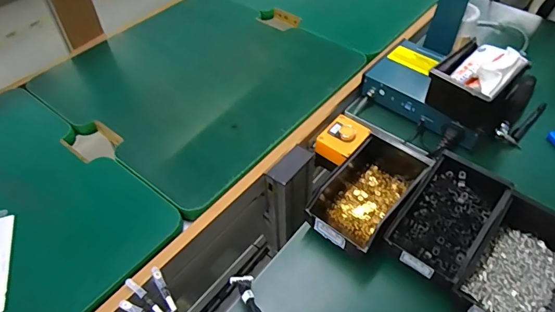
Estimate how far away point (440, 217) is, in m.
0.54
